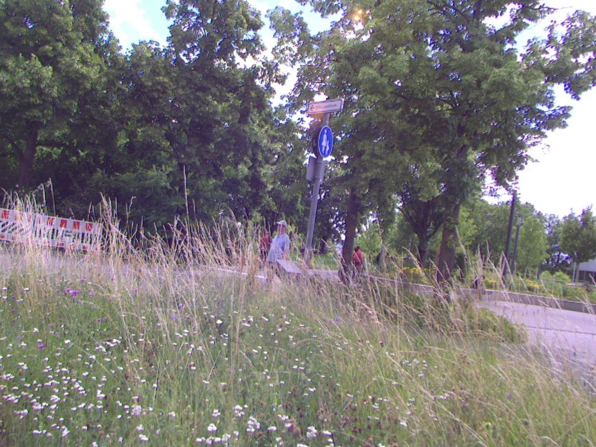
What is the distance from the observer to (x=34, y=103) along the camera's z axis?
1418 cm

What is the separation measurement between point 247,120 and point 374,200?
6023mm

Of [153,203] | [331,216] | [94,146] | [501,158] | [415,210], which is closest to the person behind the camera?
[501,158]

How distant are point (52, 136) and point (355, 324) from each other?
1251cm

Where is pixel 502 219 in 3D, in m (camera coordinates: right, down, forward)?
(28.93, -0.57, 75.06)

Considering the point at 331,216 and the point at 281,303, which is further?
the point at 331,216

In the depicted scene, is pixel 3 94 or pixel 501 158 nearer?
pixel 501 158

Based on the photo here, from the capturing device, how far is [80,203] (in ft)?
53.9

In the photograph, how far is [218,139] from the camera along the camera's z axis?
2106 cm

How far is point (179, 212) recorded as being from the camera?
17.8 m

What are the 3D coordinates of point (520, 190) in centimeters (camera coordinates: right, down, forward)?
(1122, -162, 2676)

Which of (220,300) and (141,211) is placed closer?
(220,300)

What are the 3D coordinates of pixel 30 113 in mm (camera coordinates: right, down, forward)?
(-8020, -3179, 14194)

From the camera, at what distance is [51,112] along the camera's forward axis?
14.7 m

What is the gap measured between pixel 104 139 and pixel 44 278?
13.4 meters

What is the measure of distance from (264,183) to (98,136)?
670cm

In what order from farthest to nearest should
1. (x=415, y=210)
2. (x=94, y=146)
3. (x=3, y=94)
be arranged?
(x=415, y=210) → (x=94, y=146) → (x=3, y=94)

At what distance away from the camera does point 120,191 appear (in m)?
16.5

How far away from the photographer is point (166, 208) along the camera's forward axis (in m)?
16.2

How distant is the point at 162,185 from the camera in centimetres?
1536

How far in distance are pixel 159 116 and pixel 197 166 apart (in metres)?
2.24

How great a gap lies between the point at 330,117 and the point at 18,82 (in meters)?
11.1

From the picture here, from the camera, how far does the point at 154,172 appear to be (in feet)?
49.2
